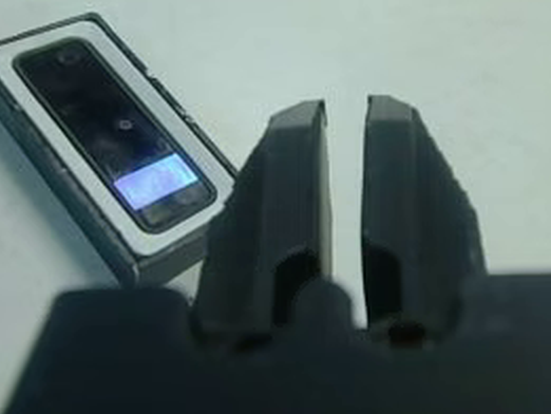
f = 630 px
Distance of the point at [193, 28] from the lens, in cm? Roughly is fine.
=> The point at [193, 28] is at a depth of 29 centimetres.
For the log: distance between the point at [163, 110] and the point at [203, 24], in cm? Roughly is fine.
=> Between the point at [163, 110] and the point at [203, 24], the distance is 8 centimetres.
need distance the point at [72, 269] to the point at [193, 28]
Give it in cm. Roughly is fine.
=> The distance from the point at [72, 269] to the point at [193, 28] is 13 centimetres.
